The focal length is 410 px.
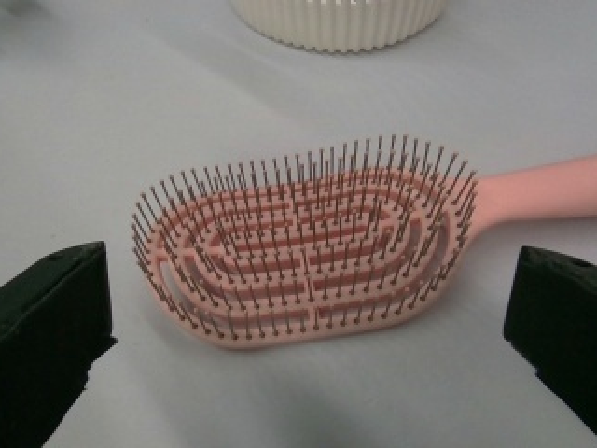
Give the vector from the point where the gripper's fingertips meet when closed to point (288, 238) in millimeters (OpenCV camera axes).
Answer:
(-4, -1, 44)

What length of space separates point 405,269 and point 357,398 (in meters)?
0.05

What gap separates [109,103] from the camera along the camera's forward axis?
0.756ft

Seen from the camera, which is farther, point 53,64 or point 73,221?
point 53,64

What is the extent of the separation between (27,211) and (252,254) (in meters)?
0.12

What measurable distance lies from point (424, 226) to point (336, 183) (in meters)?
0.04

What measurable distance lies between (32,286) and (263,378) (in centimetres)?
9.1

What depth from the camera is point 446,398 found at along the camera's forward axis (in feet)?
0.44

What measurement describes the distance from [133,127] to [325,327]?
0.15 metres

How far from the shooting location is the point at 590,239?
16.4 centimetres

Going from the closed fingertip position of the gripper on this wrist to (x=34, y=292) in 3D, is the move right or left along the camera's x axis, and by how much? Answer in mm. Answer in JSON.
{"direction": "left", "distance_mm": 44}

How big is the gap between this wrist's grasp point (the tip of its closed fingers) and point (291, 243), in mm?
46

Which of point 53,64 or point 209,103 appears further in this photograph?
point 53,64

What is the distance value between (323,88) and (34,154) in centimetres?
16.3

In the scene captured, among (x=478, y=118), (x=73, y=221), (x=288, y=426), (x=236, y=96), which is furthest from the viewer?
(x=236, y=96)

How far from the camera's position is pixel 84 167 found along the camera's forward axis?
20.3cm

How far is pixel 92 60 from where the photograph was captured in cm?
25.8

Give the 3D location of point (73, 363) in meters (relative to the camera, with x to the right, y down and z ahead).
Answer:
(-0.042, 0.026, 0.071)

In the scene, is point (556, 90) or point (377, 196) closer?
point (377, 196)

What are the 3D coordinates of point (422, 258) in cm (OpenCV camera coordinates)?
(4.4, 1.2, 14.8)

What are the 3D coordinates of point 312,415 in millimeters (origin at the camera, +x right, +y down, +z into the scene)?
(4, 62, 132)

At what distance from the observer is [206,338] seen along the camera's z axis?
142 mm

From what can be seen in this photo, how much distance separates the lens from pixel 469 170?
186 millimetres

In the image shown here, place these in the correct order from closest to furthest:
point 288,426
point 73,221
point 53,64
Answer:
point 288,426, point 73,221, point 53,64

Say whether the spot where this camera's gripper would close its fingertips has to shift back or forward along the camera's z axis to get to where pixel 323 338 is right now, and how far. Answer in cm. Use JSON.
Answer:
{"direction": "forward", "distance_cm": 3.4}

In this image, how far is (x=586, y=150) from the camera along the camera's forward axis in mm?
190

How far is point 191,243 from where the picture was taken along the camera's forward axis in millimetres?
156
